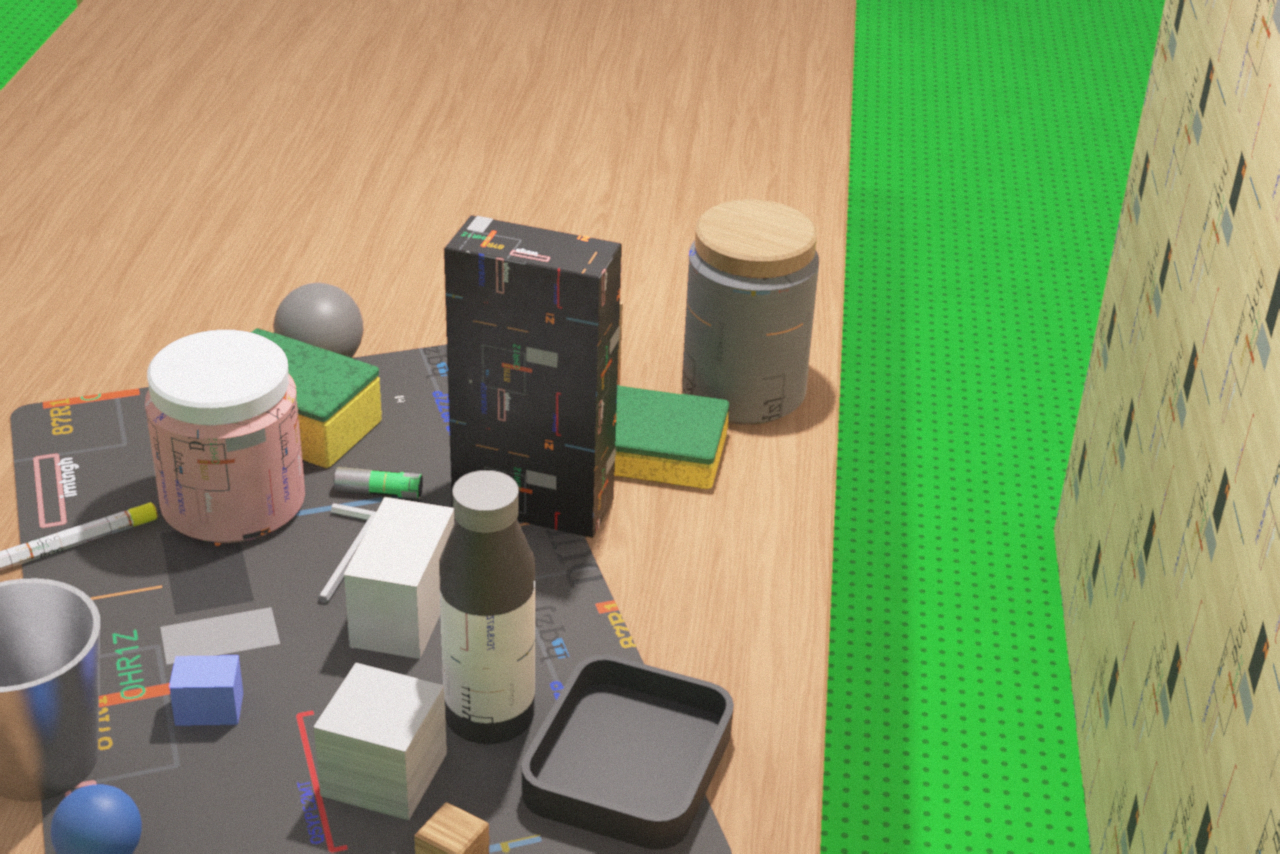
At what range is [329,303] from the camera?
1149 millimetres

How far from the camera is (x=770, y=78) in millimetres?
1567

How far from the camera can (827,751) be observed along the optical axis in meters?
1.859

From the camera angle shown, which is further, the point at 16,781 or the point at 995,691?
the point at 995,691

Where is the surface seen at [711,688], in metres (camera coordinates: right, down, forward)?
(0.036, 0.132, 0.929)

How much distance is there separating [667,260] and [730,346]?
0.214 meters

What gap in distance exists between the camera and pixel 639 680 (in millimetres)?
944

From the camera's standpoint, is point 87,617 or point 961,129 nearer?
point 87,617

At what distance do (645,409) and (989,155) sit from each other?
6.420 feet

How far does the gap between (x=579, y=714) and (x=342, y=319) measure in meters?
0.341

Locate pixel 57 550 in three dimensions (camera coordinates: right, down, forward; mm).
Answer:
(-324, 69, 1025)

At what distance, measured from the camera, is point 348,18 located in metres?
1.639

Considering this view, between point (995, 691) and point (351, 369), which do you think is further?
point (995, 691)

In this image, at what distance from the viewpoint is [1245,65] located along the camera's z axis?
1.435m

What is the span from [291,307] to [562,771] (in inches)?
15.38

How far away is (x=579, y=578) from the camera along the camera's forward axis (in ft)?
3.360

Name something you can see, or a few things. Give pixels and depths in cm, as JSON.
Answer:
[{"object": "battery", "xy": [378, 482], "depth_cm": 107.0}, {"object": "box", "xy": [535, 366], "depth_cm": 99.6}]

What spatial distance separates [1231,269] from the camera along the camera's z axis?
55.88 inches
